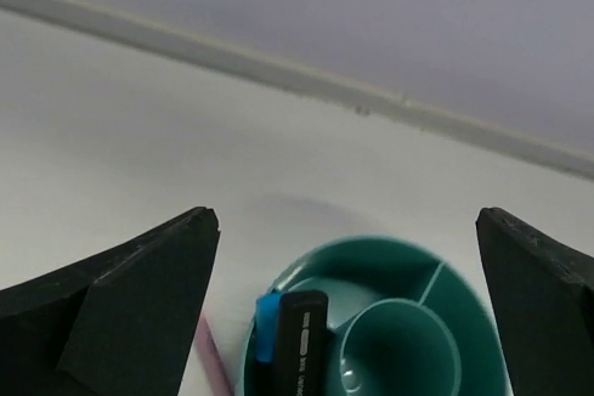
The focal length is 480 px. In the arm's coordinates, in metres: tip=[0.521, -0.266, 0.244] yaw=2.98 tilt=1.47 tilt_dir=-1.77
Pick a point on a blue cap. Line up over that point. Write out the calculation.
Blue cap: at (267, 304)
Spot straight below the gripper: (287, 301)
Offset right in the image ≈ -0.007 m
Offset up in the image ≈ 0.004 m
Image right, in the arm's axes = (cos(yaw), sin(yaw)) = (cos(2.98), sin(2.98)) = (-0.987, 0.161)
Image up, in the arm's axes = (-sin(yaw), cos(yaw)) = (-0.161, -0.987)
Move = offset right · image right + offset up · image up = -0.007 · (-0.987, 0.161) + 0.004 · (-0.161, -0.987) = (0.006, -0.005) m
New position = tip + move = (0.521, -0.266) + (0.006, -0.005) = (0.527, -0.271) m
Length of the move = √(0.006² + (-0.005)²) = 0.008 m
Lined up before moving (within 0.02 m)? 0.008 < 0.02, so yes
